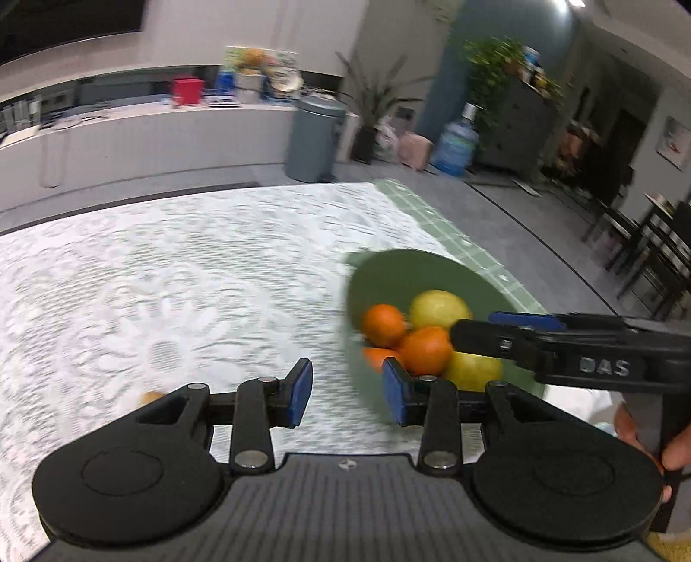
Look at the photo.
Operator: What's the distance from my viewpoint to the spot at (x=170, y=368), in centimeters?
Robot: 25.1 cm.
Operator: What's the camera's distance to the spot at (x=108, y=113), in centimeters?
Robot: 99.6 cm.
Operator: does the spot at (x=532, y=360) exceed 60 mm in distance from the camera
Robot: Yes.
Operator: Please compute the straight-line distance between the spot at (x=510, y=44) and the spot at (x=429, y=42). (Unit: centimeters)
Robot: 83.5 cm.
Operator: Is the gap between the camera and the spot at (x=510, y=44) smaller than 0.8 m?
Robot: No.
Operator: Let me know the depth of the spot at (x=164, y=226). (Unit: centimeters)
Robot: 38.8 cm.
